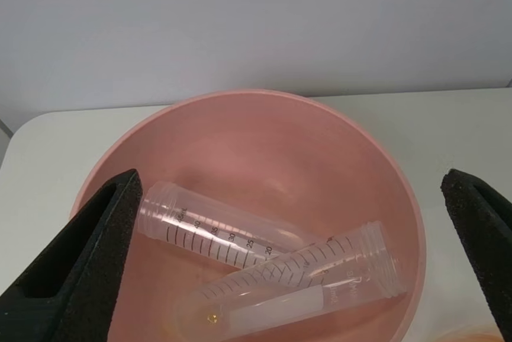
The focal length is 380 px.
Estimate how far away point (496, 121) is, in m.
0.28
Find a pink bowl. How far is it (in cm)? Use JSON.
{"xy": [256, 146], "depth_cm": 22.0}
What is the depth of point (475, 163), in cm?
26.2
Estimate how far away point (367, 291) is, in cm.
17.3
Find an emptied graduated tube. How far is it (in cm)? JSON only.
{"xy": [337, 275], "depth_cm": 19.1}
